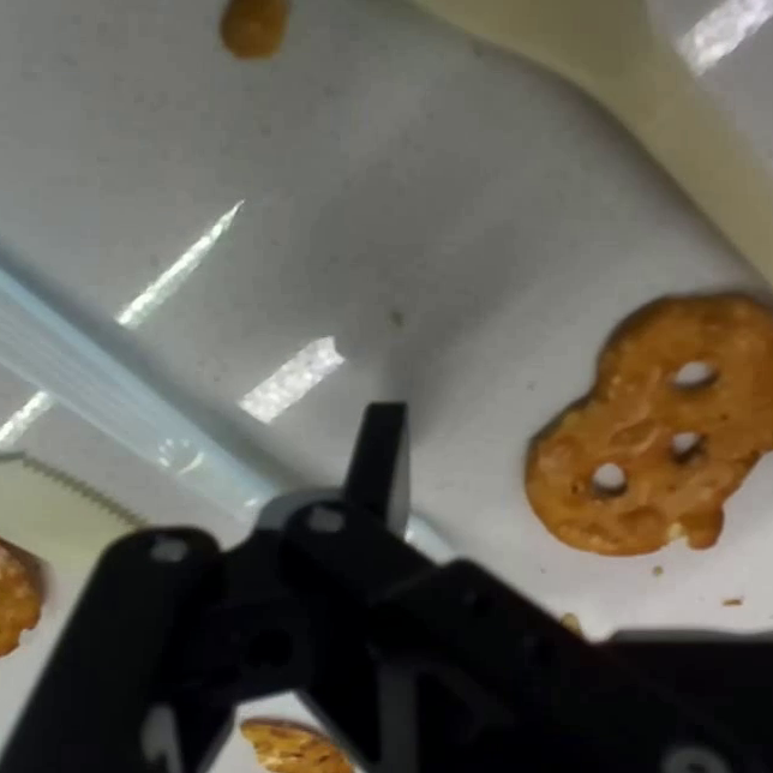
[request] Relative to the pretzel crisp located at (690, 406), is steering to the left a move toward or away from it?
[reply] Away from.
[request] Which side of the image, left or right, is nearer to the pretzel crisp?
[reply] Right.
